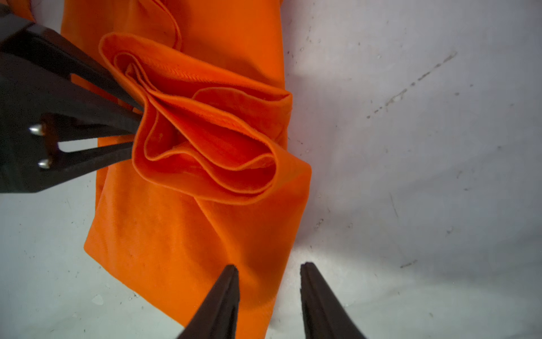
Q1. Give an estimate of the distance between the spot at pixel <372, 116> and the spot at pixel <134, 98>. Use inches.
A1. 6.1 inches

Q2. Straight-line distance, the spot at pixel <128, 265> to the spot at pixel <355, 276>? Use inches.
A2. 6.6 inches

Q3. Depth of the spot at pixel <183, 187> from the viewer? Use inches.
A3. 4.2 inches

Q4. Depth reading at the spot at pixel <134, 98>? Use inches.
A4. 5.0 inches

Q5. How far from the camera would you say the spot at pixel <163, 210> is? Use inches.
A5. 5.3 inches

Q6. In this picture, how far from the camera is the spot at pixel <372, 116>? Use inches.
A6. 4.7 inches

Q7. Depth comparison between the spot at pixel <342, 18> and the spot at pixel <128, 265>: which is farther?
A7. the spot at pixel <128, 265>

